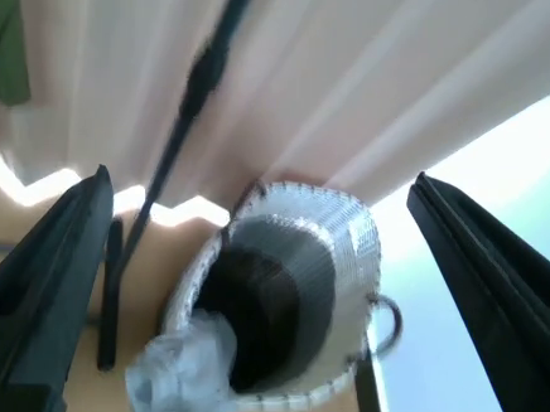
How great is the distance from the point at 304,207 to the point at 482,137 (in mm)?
424

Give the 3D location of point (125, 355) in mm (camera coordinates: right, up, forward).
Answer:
(-354, -357, 938)

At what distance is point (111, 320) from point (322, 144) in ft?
2.113

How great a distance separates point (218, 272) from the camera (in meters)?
1.110

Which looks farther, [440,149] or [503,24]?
[440,149]

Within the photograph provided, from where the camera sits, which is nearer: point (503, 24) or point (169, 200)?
point (503, 24)

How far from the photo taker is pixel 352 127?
0.921 metres

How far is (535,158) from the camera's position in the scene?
88.7 centimetres

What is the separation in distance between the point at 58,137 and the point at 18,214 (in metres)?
0.207

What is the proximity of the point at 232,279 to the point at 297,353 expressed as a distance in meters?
0.291

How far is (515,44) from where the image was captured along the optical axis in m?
0.740

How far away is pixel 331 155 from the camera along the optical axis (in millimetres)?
1002

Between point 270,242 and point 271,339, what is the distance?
0.261 meters

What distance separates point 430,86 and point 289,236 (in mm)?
459

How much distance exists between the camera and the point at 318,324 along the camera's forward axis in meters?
0.932

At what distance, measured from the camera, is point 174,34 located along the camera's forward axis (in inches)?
28.27

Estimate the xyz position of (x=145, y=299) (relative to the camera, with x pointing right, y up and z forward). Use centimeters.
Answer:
(-32.9, -23.8, 101.4)

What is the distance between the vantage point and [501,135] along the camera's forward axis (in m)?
0.946

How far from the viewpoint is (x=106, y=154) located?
3.209ft

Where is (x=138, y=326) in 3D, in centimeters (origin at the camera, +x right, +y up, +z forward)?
(-33.7, -29.9, 98.0)

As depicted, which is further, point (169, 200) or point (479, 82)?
point (169, 200)
